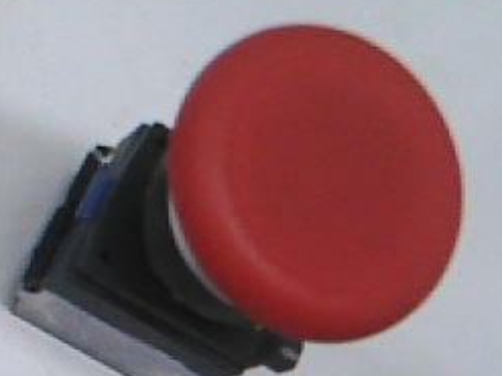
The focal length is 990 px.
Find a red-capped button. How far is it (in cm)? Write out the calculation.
Position in the image: (311, 151)
Edges: (315, 27), (315, 338)
Size in pixels = 338 − 27 = 311 px
Actual size ≈ 3.8 cm
Distance = focal length × actual size ÷ size in pixels = 990 × 3.8 ÷ 311 = 12.1 cm
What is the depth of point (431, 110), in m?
0.125
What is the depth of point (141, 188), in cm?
15.0
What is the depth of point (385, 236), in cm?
11.9
